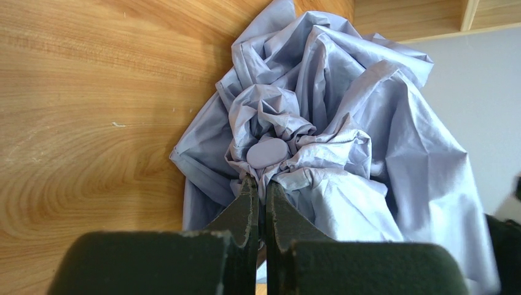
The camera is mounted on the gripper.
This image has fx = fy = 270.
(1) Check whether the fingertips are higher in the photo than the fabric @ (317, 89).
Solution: no
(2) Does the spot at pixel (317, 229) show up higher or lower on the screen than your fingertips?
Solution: lower
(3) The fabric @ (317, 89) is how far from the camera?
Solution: about 17.6 cm
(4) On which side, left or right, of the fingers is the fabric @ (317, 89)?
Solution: right
